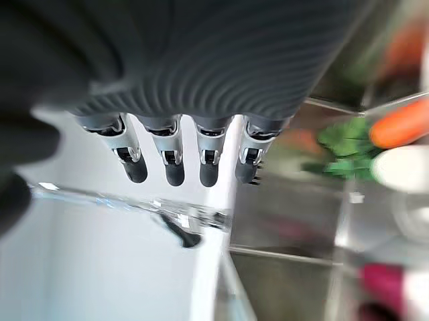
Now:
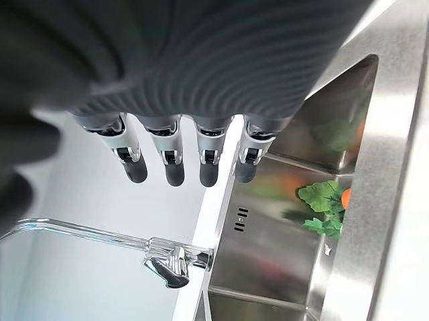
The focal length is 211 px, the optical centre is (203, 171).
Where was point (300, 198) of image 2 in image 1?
[320, 144]
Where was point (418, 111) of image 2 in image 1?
out of view
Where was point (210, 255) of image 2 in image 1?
[226, 216]
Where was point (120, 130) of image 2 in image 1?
on the gripper
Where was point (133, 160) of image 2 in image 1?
on the gripper
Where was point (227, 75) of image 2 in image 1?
on the gripper
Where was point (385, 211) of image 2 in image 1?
out of view
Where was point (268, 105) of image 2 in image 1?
on the gripper
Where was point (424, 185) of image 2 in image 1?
out of view
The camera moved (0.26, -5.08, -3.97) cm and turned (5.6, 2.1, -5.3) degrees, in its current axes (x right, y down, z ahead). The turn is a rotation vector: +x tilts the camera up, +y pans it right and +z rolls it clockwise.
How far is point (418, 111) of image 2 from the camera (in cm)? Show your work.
In image 1: out of view, so can't triangulate
Estimated depth ≈ 9.2 cm
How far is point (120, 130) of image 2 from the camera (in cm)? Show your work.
In image 1: it moves with the camera, so can't triangulate
Estimated depth ≈ 11.1 cm
